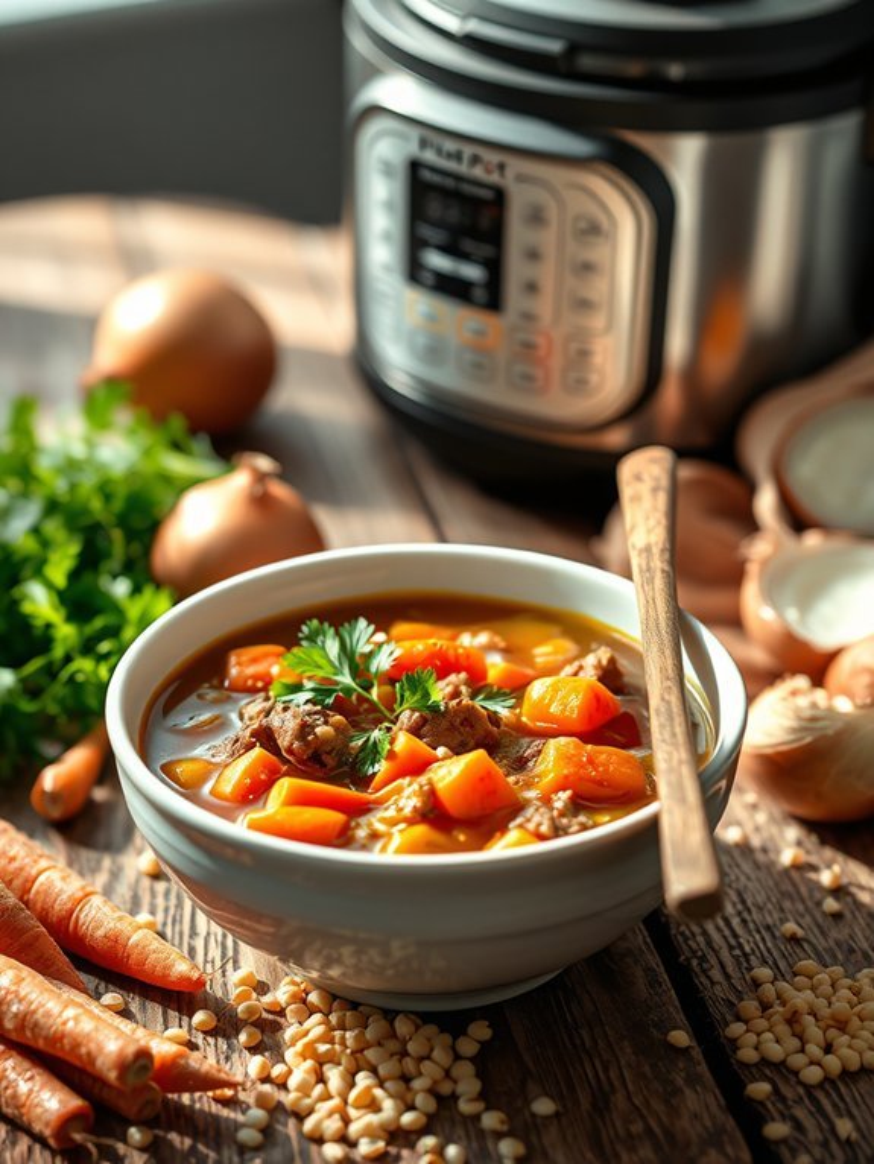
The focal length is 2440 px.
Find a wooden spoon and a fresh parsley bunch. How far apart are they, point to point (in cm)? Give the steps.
Wooden spoon: at (668, 683), depth ≈ 64.6 cm
Fresh parsley bunch: at (359, 681), depth ≈ 69.3 cm
Offset across the image ≈ 8.3 cm
Depth offset = 69.3 − 64.6 = 4.7 cm
Distance = √(offset across the image² + depth offset²) = √(8.3² + 4.7²) = 9.5 cm
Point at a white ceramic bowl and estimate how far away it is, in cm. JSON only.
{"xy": [408, 895], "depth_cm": 60.6}
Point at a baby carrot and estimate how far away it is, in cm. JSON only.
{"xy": [167, 1055], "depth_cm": 63.7}
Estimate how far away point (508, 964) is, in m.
0.625
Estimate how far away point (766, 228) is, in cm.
85.0
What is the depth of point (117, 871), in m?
0.737
